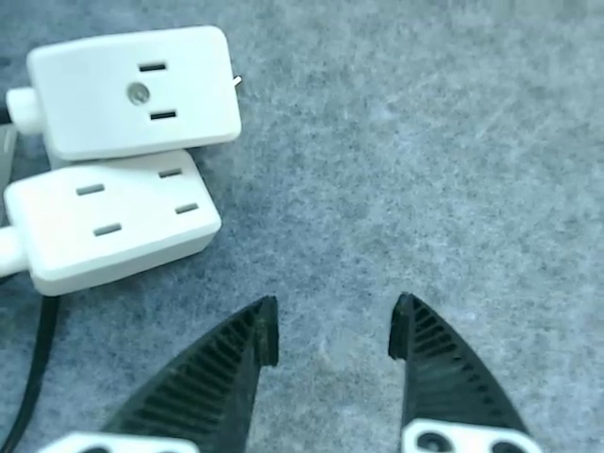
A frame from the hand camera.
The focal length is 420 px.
Is the surface at (334, 27) set back farther from the camera than the paired sockets at (109, 222)? Answer: Yes.
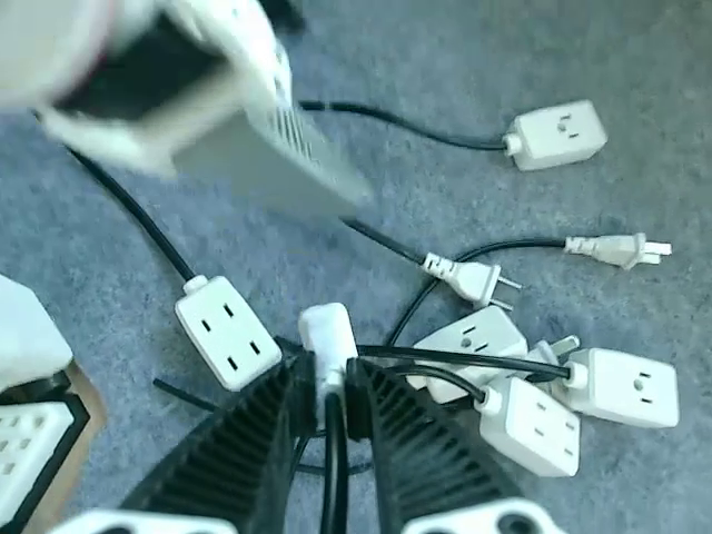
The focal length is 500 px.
Is the surface at (146, 436) set back farther from the camera than the white plug at (323, 333)? Answer: Yes.
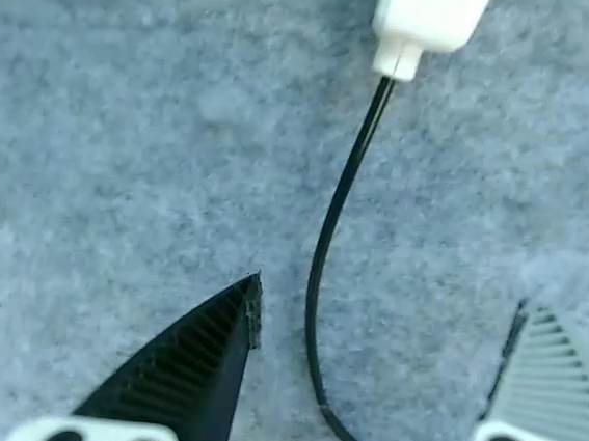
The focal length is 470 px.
Is the surface at (214, 1) set back farther from the camera than the surface at (435, 428)? Answer: No.
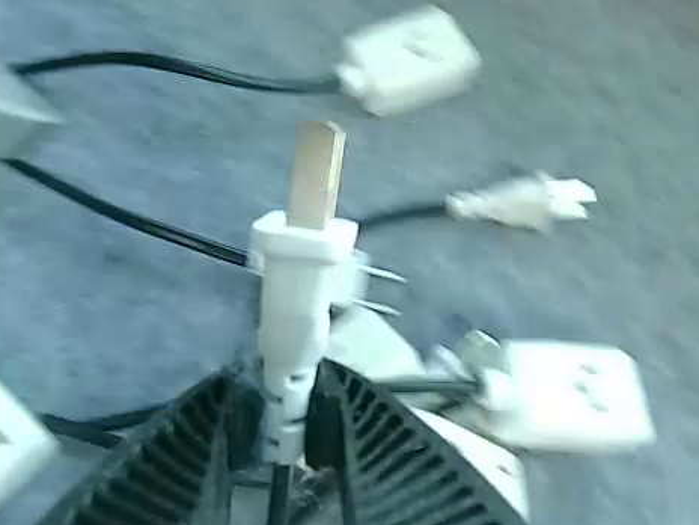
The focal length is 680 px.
Is the white two-prong plug at (293, 294) set back farther from the camera than the single white outlet at (410, 58)? Answer: No.
